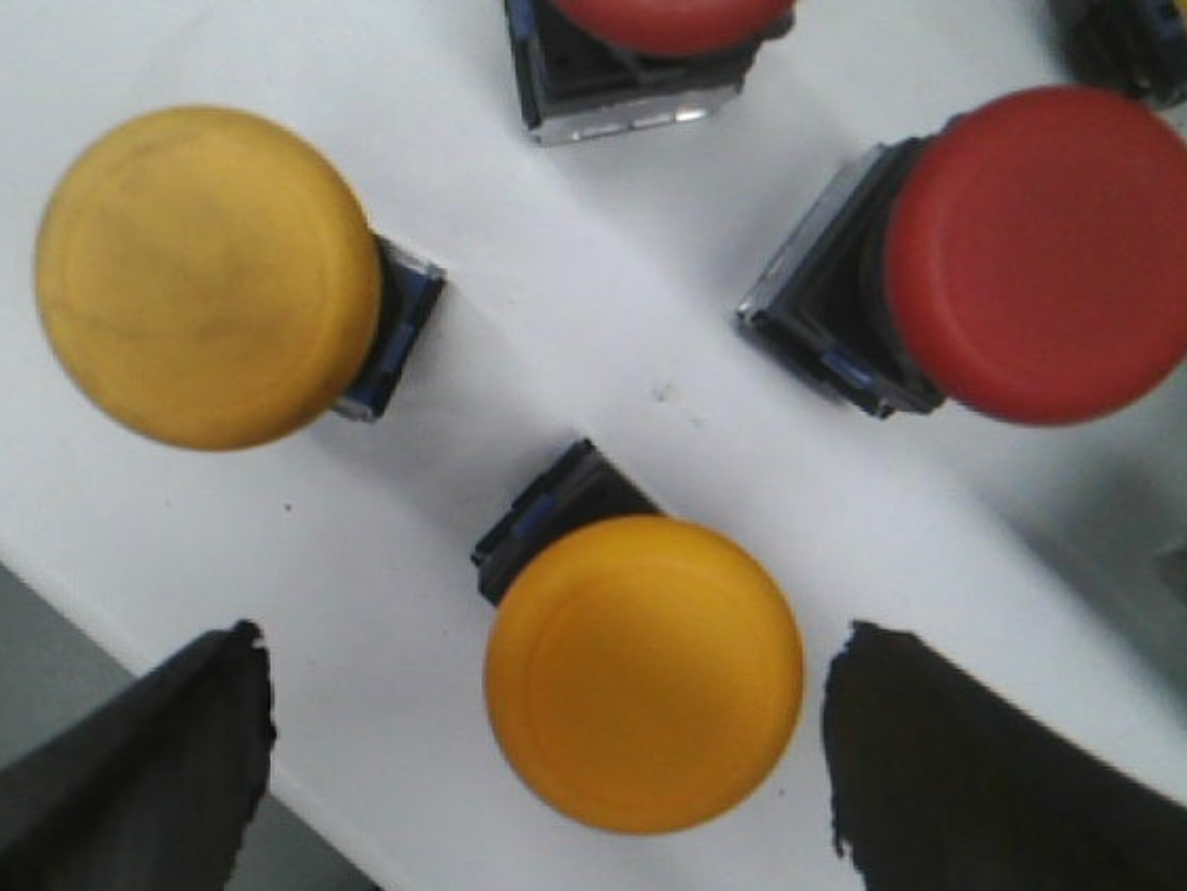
the yellow button at pixel <210, 275> span across ... 37 mm
lens-to-red button at pixel <1054, 237> distance ... 118 mm
